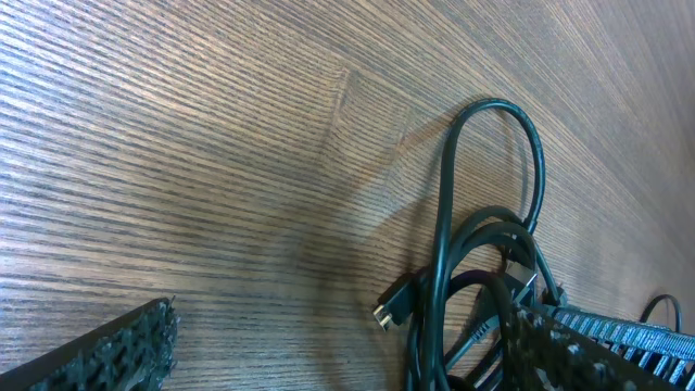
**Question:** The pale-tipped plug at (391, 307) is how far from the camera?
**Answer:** Roughly 16 centimetres from the viewpoint.

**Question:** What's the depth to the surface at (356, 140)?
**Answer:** The depth is 15 centimetres.

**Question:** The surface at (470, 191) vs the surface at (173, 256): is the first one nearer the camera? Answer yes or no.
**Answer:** No.

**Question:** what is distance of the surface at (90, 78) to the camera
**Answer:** Approximately 9 centimetres.

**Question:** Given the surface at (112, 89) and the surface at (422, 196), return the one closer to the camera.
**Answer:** It looks like the surface at (112, 89) is nearer.

